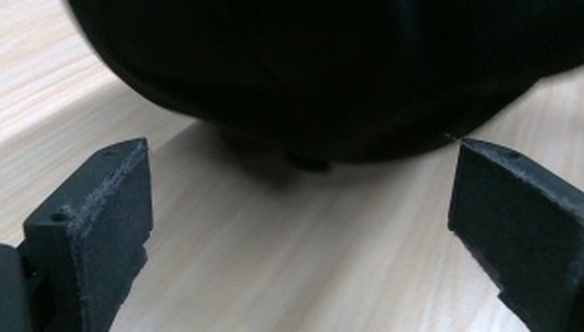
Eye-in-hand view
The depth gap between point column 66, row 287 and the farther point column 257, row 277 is 14.1 centimeters.
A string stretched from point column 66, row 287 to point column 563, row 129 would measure 34.9 centimeters.
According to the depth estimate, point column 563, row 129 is 32.2 centimeters from the camera.
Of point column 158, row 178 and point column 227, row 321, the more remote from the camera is point column 158, row 178.
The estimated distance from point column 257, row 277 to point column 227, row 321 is 2.5 centimeters.
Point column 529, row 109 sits 33.5 centimeters from the camera.
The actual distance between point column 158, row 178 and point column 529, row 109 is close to 27.8 centimeters.
